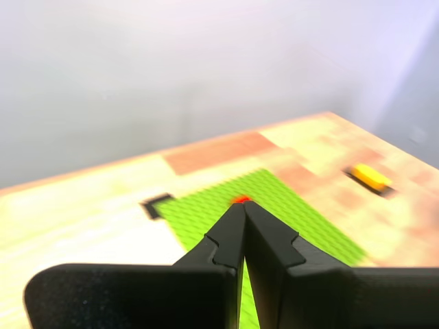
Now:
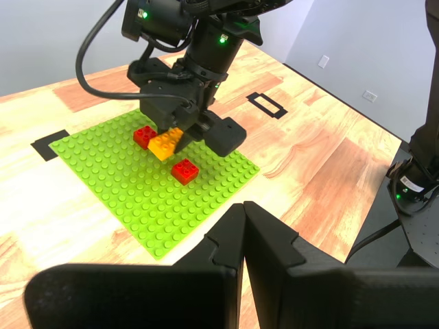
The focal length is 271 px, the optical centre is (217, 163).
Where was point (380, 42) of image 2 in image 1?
out of view
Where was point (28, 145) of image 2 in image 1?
[136, 204]
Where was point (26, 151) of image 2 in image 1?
[133, 209]
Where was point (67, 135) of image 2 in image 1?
[169, 197]
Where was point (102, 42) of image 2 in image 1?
[198, 116]
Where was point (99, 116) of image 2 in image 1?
[199, 181]
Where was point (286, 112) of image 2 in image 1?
[391, 189]
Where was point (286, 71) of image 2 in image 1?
[385, 145]
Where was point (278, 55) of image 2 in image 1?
[363, 128]
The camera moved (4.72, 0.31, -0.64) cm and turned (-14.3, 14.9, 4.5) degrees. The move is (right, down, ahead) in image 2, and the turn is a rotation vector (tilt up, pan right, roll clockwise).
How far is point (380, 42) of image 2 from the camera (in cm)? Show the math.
In image 1: out of view, so can't triangulate
Estimated depth ≈ 214.7 cm
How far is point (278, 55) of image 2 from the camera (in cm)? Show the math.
In image 1: (363, 128)
Lens distortion: small
With the camera's turn undone = (363, 128) rotated by (14.3, -14.9, -4.5) degrees = (282, 54)
Disparity in x = 282 - 278 = 4 px, too small to triangulate
Estimated depth ≈ 259.2 cm
